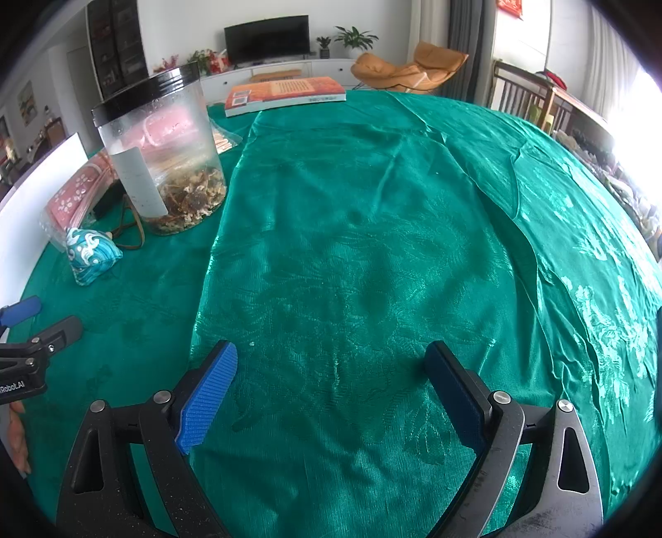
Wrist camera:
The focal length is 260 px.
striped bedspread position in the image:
No striped bedspread visible
measured depth of the cloth at [372, 248]:
0.157 m
the book at [286, 95] → the surface at [329, 107] length:
0.079 m
closer: the surface at [406, 236] or the surface at [375, 479]:
The surface at [375, 479]
